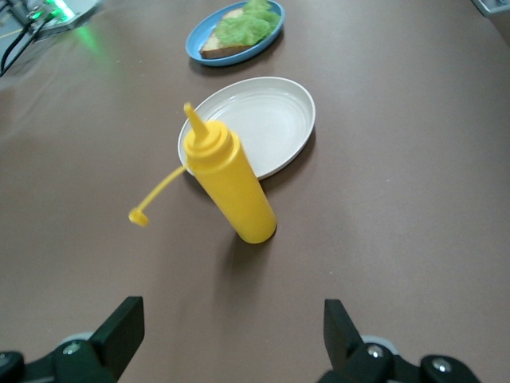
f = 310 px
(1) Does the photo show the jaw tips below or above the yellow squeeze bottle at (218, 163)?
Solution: below
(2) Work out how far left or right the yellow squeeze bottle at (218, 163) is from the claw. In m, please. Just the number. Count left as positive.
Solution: 0.017
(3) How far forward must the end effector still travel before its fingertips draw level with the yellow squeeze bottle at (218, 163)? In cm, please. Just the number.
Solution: 7.7
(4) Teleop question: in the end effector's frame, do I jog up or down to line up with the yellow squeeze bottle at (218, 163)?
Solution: up
